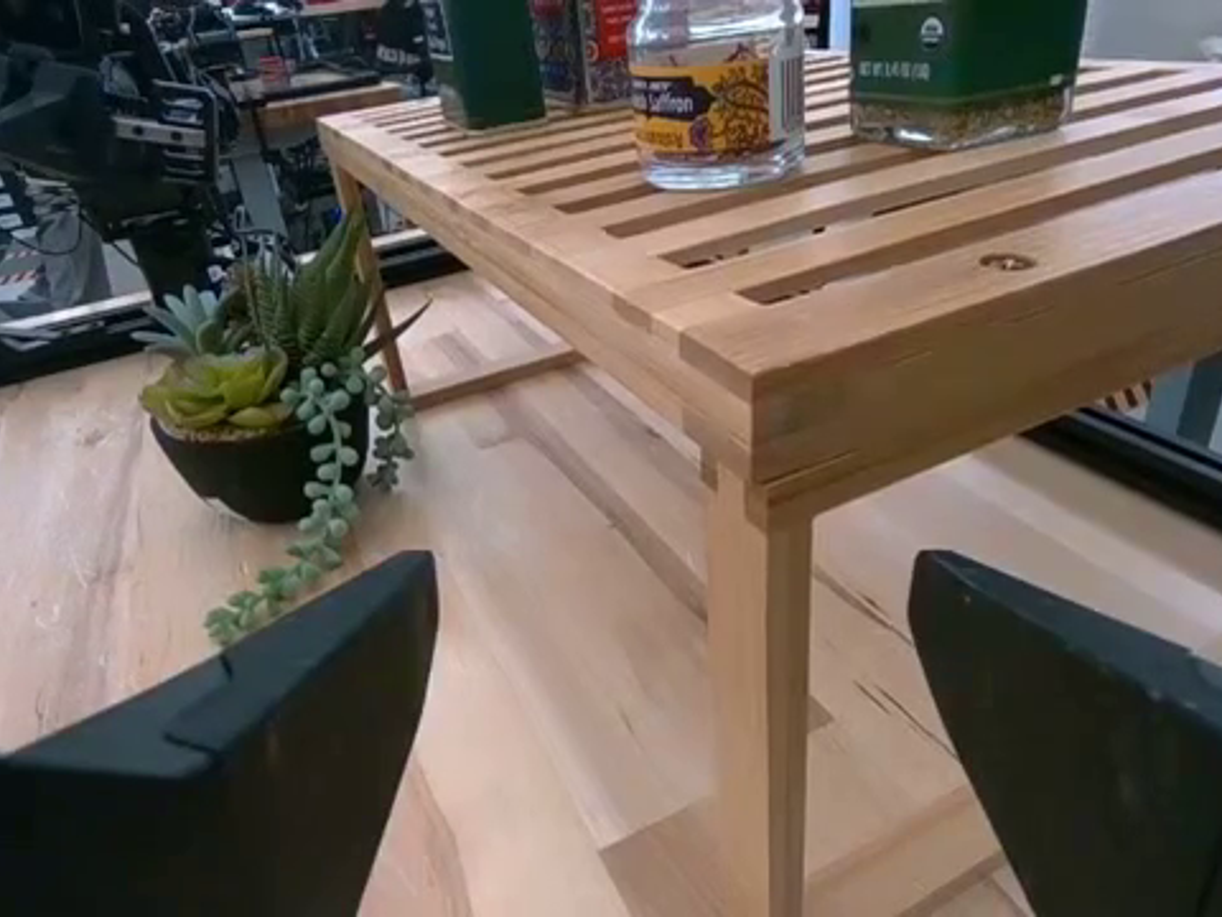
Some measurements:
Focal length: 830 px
Q1. what length is the plant seen at (212, 393)
A rough figure will do.
A1. 6 centimetres

Q2. Report the depth value at the plant seen at (212, 393). A rough figure will do.
A2. 36 centimetres

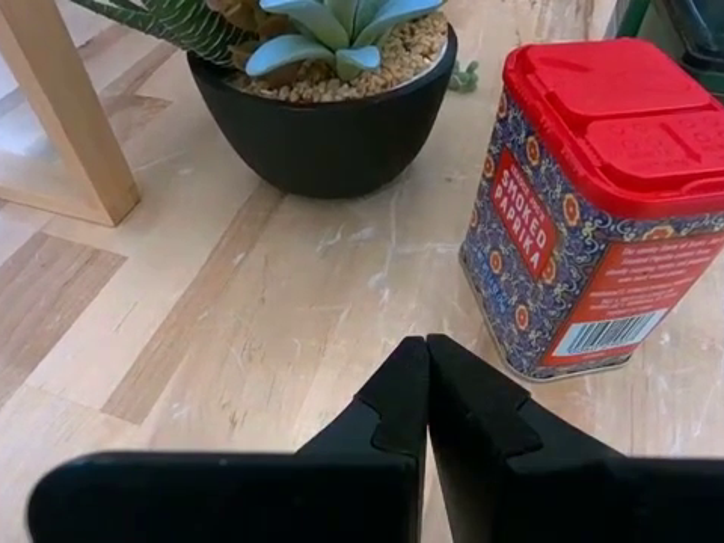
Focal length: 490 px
Q3. Report the depth value at the plant seen at (341, 24). A rough figure will do.
A3. 14 centimetres

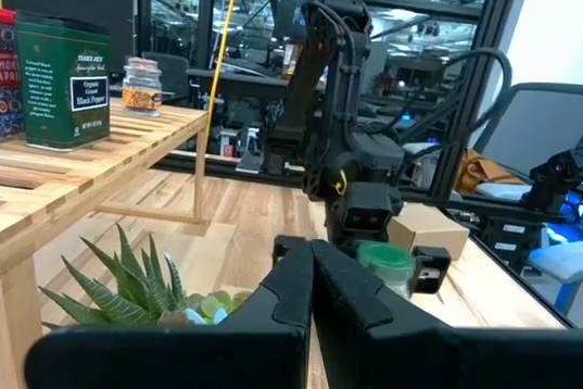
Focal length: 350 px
Q4. Report the depth value at the plant seen at (149, 302). A rough figure will do.
A4. 21 centimetres

